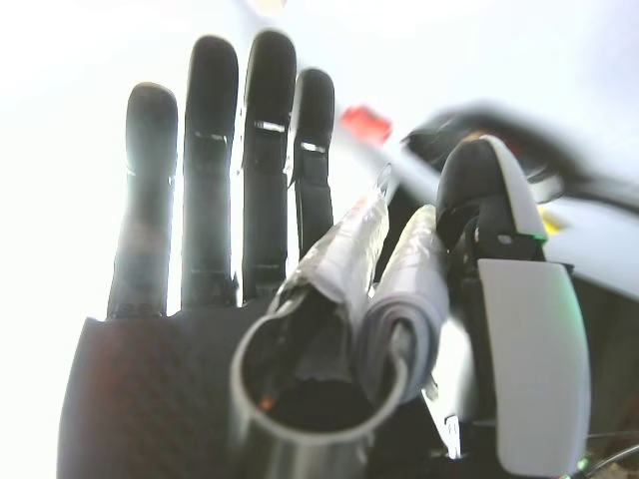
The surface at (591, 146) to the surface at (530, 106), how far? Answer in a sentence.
The distance from the surface at (591, 146) to the surface at (530, 106) is 5.8 centimetres.
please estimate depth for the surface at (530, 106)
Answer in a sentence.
The camera's distance to the surface at (530, 106) comes out to 21.6 centimetres.
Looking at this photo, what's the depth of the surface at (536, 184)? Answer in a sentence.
Looking through the camera, the surface at (536, 184) is about 30.0 centimetres away.
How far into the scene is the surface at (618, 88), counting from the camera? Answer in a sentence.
Relative to the camera, the surface at (618, 88) sits at a depth of 16.5 centimetres.
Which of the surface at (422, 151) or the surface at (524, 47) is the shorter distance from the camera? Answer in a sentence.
Between the surface at (422, 151) and the surface at (524, 47), the one more in the foreground is the surface at (524, 47).
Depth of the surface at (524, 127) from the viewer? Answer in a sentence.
Judging by eye, the surface at (524, 127) is 24.0 centimetres from the camera.
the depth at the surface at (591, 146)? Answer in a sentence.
From the viewpoint of this photo, the surface at (591, 146) is 22.3 centimetres away.
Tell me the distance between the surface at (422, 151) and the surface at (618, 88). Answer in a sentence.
A string stretched from the surface at (422, 151) to the surface at (618, 88) would measure 19.8 centimetres.
